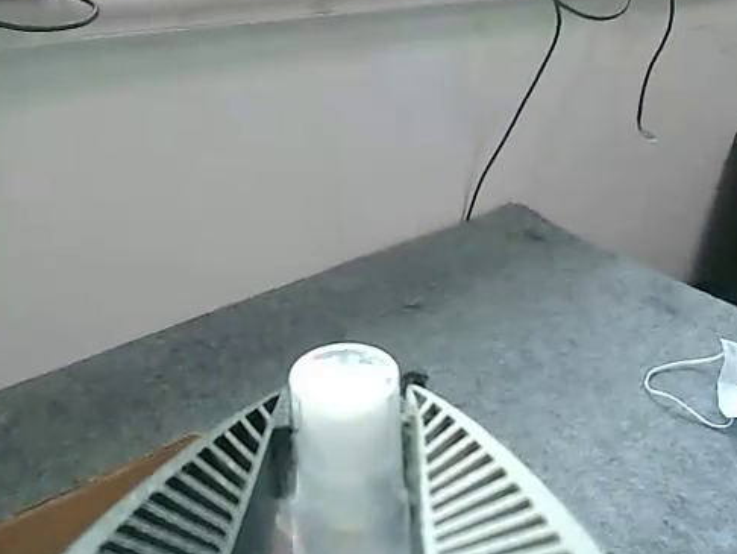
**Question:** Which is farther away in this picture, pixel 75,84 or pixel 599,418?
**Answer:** pixel 599,418

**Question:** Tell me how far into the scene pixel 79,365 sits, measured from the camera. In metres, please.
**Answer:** 0.497

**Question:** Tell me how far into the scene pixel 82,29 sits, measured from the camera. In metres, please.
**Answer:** 0.384

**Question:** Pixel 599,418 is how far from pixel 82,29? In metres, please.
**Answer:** 0.421

